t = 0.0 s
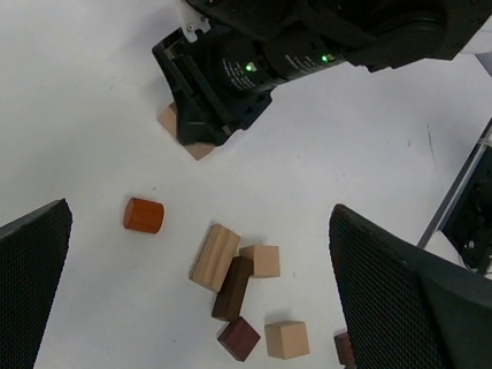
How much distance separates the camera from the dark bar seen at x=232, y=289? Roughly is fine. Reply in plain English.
The camera is 42 cm from the dark bar seen at x=232, y=289.
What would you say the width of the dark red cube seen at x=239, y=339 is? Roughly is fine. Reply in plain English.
Best guess: 3 cm.
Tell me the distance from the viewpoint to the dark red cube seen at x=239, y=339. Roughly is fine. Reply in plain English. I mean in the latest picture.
It's roughly 42 cm from the lens.
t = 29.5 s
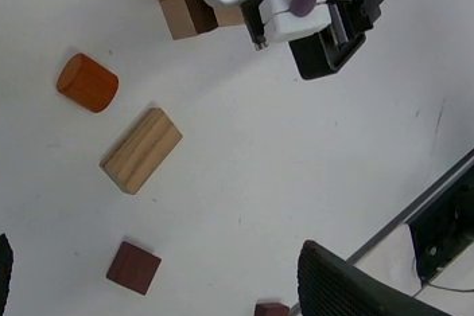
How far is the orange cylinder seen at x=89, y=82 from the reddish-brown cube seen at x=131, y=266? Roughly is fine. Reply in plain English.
Roughly 14 cm in a straight line.
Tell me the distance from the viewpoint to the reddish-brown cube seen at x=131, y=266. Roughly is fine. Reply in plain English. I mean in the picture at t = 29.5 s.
I'd estimate 38 cm.
